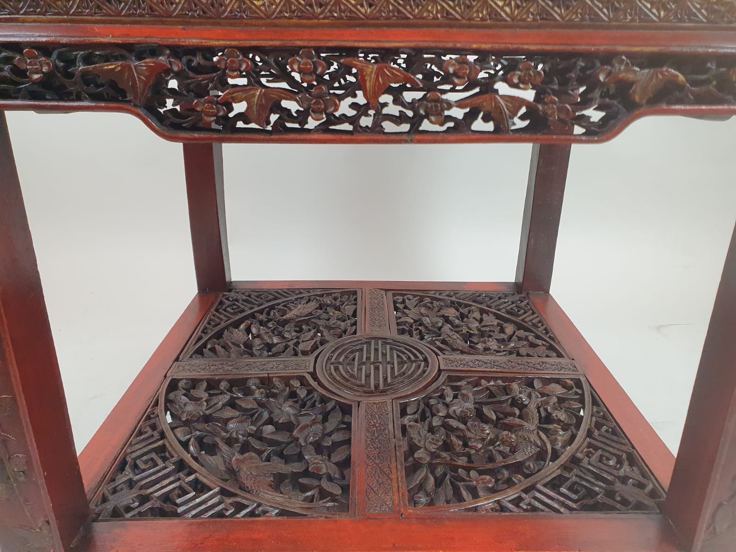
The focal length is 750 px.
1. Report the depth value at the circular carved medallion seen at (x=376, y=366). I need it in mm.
695 millimetres
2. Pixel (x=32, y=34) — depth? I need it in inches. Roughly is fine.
17 inches
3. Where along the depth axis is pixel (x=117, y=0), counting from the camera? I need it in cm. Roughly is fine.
42 centimetres
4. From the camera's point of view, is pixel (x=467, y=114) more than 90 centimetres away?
No
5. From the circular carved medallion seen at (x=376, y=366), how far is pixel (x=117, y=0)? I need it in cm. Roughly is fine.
39 centimetres
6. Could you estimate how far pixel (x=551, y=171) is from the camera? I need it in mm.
803 millimetres
